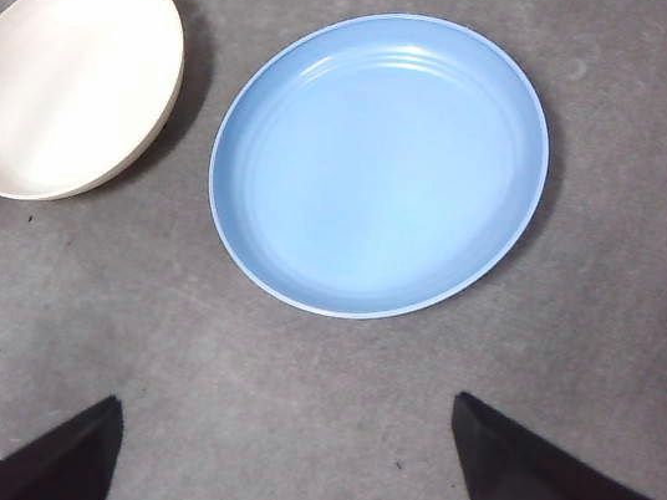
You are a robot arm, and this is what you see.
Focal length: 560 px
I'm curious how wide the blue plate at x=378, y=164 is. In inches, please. approx. 7.8 inches
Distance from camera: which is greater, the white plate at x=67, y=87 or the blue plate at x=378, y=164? the white plate
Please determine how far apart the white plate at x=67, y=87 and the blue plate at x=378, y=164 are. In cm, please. approx. 25.9 centimeters
